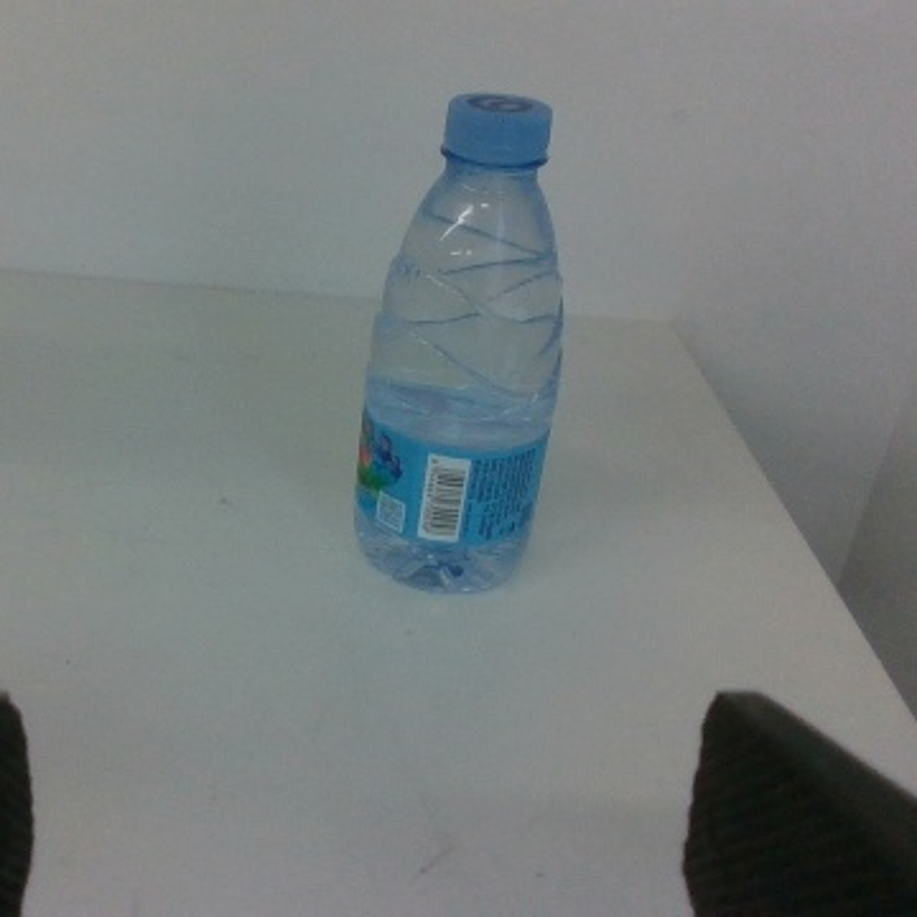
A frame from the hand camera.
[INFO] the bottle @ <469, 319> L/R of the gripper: Right
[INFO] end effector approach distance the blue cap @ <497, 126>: 262 mm
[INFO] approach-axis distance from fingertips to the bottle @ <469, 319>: 259 mm
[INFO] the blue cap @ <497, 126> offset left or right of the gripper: Right by 49 mm
